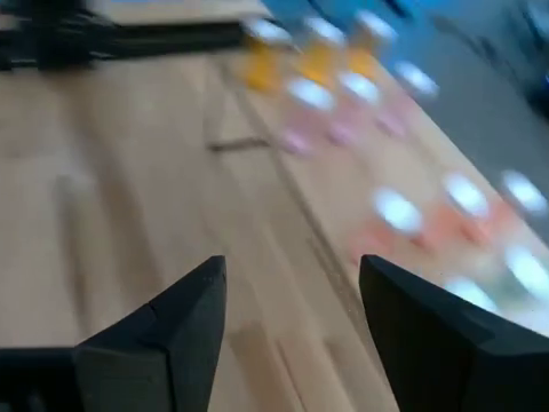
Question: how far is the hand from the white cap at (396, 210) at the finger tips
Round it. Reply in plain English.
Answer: Distance from the fingertips to the white cap at (396, 210): 24 cm.

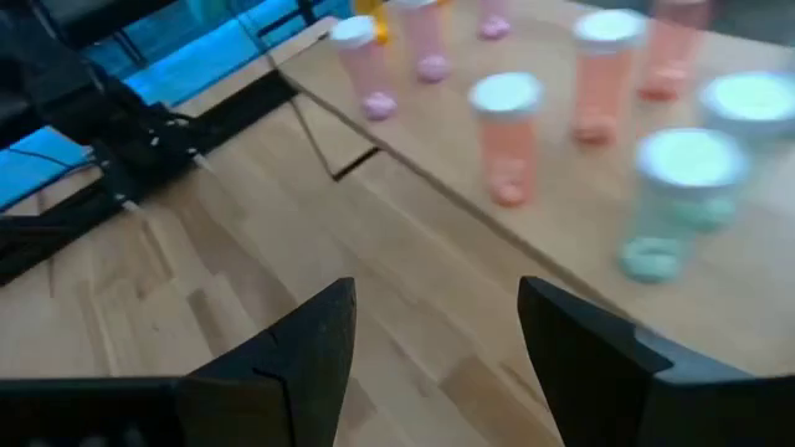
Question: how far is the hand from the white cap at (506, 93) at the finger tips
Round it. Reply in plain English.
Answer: Distance from the fingertips to the white cap at (506, 93): 10 cm.

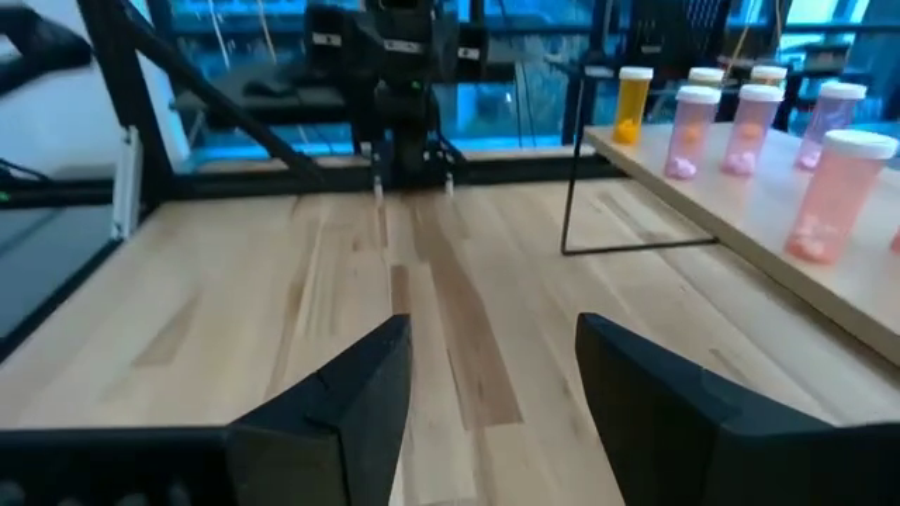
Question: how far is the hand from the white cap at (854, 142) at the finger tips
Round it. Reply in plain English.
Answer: Distance from the fingertips to the white cap at (854, 142): 21 cm.

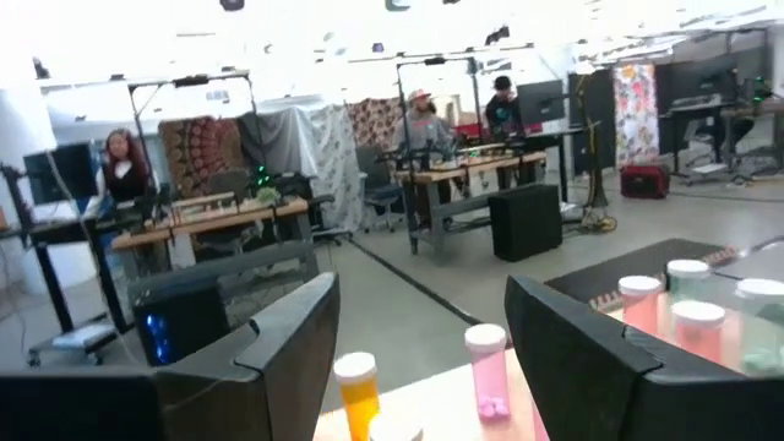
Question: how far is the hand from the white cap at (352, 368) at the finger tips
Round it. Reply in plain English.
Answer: Distance from the fingertips to the white cap at (352, 368): 16 cm.

